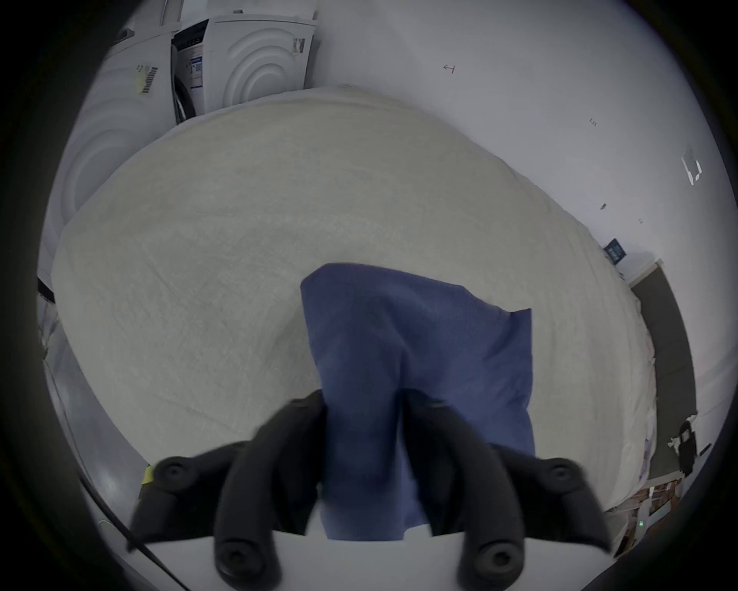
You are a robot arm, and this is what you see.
Say the depth of the spot at pixel x=414, y=116. Answer in mm.
595
Depth to the spot at pixel x=231, y=279, please. Answer in mm.
173
Figure out whether the spot at pixel x=260, y=315 or the spot at pixel x=258, y=133 is nearer the camera.
spot at pixel x=260, y=315
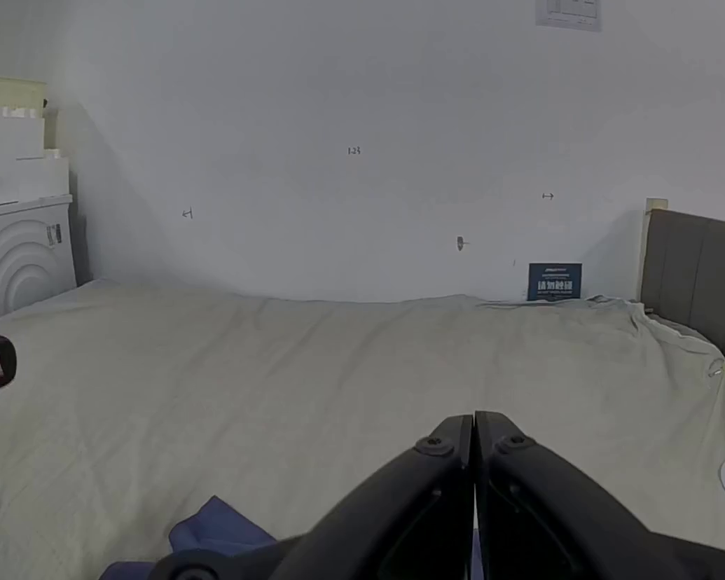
Say the depth of the spot at pixel x=592, y=105. Answer in mm.
981
Depth to the spot at pixel x=556, y=193, please. Answer in mm.
1086
Figure out whether the spot at pixel x=384, y=498 or the spot at pixel x=611, y=346 is nearer the camera.
spot at pixel x=384, y=498
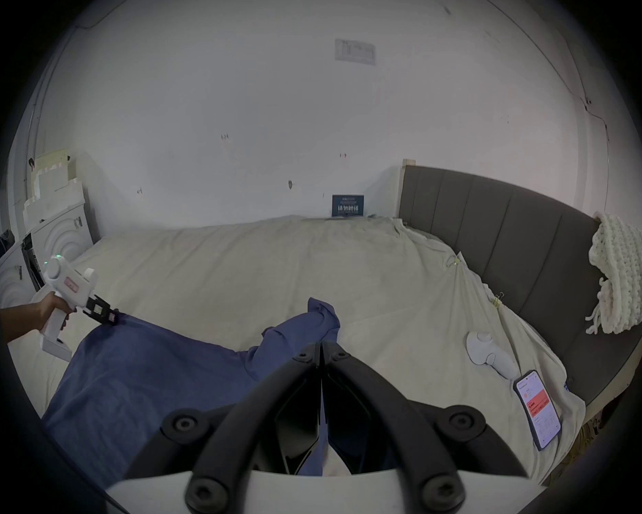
Say the depth of the spot at pixel x=468, y=237. Answer in mm.
485
Depth to the spot at pixel x=394, y=206, please. Answer in mm.
1064
Figure out whether the spot at pixel x=314, y=113 or the spot at pixel x=421, y=159 is nearer the camera.
spot at pixel x=314, y=113
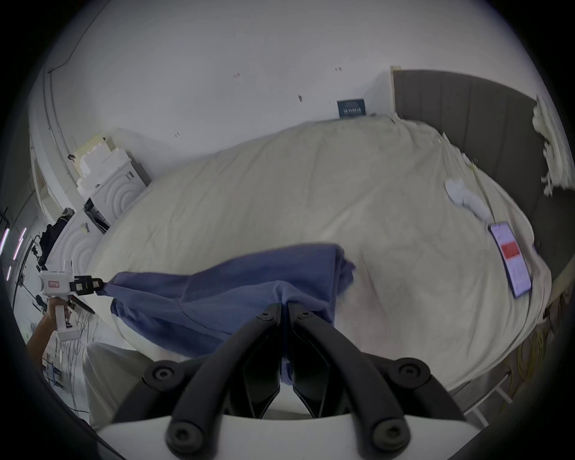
Say the depth of the spot at pixel x=350, y=188. Answer in mm.
360
Depth to the spot at pixel x=306, y=98, please. Answer in mm.
841
Figure out whether the spot at pixel x=436, y=198 or the spot at pixel x=257, y=117 is nearer the camera.
spot at pixel x=436, y=198
